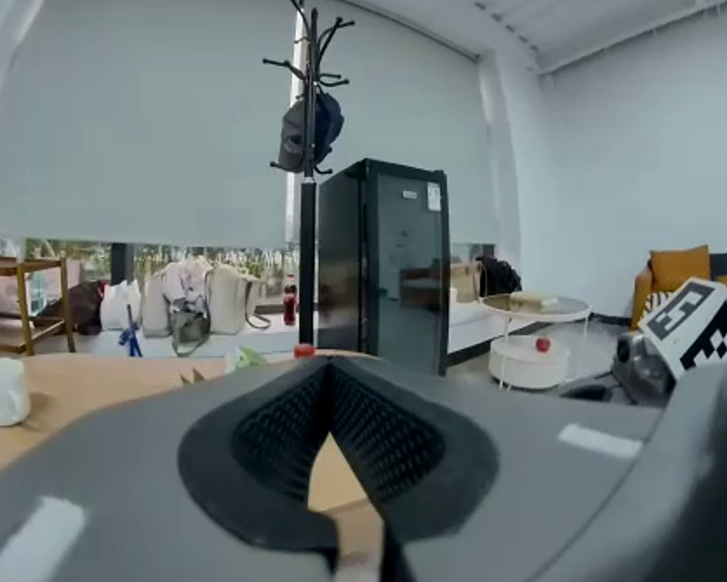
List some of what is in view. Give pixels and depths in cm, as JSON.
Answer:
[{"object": "black cabinet", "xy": [378, 259], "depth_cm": 84.4}, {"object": "coat stand", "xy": [305, 87], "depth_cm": 72.5}]

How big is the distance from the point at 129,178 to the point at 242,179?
55.3cm

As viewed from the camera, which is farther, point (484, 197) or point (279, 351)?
point (484, 197)

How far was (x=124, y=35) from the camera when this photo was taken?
617mm

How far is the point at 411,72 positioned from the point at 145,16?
1.812 meters

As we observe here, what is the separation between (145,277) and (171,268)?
26.8cm

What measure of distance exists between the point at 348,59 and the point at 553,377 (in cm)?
219.8

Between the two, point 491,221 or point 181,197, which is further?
point 491,221

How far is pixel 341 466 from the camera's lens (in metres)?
0.360

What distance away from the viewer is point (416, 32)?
149.0 cm

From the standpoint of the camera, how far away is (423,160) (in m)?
1.639

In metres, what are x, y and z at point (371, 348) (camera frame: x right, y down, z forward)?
(0.026, 0.186, 0.864)

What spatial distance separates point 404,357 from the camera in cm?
95.6

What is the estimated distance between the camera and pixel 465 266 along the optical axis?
1783 millimetres

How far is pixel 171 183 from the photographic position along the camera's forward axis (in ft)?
3.147

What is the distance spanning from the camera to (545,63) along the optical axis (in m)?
1.976

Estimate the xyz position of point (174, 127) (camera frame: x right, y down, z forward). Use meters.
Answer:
(-0.905, -0.752, 0.906)

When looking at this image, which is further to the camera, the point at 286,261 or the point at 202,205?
the point at 286,261
